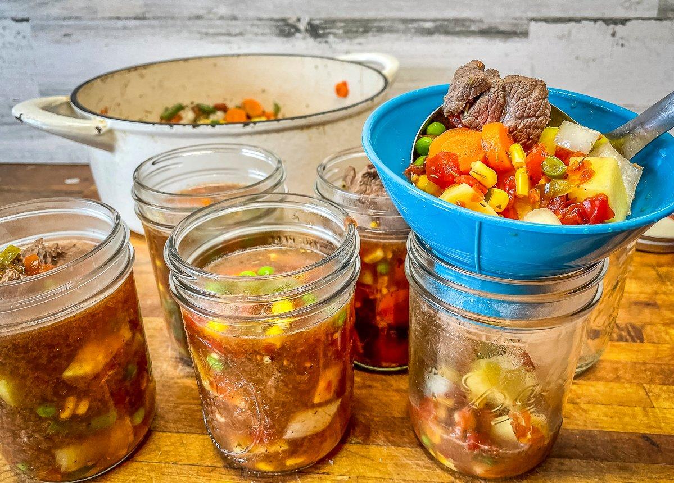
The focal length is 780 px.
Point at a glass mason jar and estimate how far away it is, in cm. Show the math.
Position in the image: (270, 324)
Edges: (257, 195), (281, 472)
Apparent size = sqrt((281 - 257)^2 + (472 - 195)^2) = 278 px
Real size ≈ 13.4 cm
Depth = focal length * real size / apparent size = 780 * 13.4 / 278 = 37.6 cm
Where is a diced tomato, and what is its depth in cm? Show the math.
Position in the image: (535, 162)
Edges: (532, 184), (539, 142)
Apparent size = sqrt((539 - 532)^2 + (184 - 142)^2) = 43 px
Real size ≈ 1.9 cm
Depth = focal length * real size / apparent size = 780 * 1.9 / 43 = 34.5 cm
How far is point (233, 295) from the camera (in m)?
0.35
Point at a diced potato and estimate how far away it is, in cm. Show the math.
Position in the image: (498, 382)
Edges: (464, 382), (535, 381)
Apparent size = sqrt((535 - 464)^2 + (382 - 381)^2) = 71 px
Real size ≈ 3.4 cm
Depth = focal length * real size / apparent size = 780 * 3.4 / 71 = 37.4 cm
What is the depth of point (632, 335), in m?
0.48
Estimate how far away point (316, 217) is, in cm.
41.7
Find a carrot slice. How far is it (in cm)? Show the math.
Position in the image: (460, 146)
Edges: (433, 140), (484, 151)
Apparent size = sqrt((484 - 433)^2 + (151 - 140)^2) = 52 px
Real size ≈ 2.4 cm
Depth = focal length * real size / apparent size = 780 * 2.4 / 52 = 36.0 cm
